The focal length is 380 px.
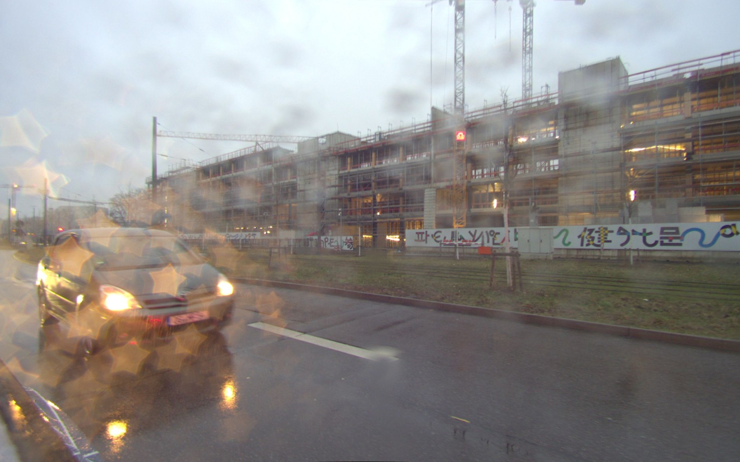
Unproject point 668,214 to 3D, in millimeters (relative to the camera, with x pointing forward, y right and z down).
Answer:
(30116, 23855, -1140)

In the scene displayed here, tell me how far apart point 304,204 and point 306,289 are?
196 feet

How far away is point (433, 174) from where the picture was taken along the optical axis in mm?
52841

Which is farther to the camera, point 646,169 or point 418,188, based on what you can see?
point 418,188

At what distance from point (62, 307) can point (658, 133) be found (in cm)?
4763

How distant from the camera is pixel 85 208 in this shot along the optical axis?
120 ft

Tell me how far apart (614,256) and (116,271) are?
35931 millimetres

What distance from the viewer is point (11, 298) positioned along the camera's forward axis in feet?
32.2

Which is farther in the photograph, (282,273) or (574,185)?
(574,185)

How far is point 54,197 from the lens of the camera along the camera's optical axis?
178 feet

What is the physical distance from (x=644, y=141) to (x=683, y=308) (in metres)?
41.4

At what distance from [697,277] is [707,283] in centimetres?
257

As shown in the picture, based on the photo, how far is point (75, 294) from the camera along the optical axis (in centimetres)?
515

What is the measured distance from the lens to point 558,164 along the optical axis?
138ft

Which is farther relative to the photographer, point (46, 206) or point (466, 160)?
point (46, 206)

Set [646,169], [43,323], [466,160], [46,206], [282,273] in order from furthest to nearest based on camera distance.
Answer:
[46,206]
[466,160]
[646,169]
[282,273]
[43,323]

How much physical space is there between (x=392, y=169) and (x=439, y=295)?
48360 millimetres

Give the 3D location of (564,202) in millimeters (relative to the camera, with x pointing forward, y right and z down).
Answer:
(41572, 21699, -2872)

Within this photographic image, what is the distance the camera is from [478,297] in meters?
9.06

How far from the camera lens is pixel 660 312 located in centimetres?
709

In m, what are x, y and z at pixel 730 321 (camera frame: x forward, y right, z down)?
(6.27, 5.97, 1.46)

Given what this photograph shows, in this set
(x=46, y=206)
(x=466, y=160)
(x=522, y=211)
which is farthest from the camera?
(x=46, y=206)

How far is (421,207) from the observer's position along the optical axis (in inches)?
2044
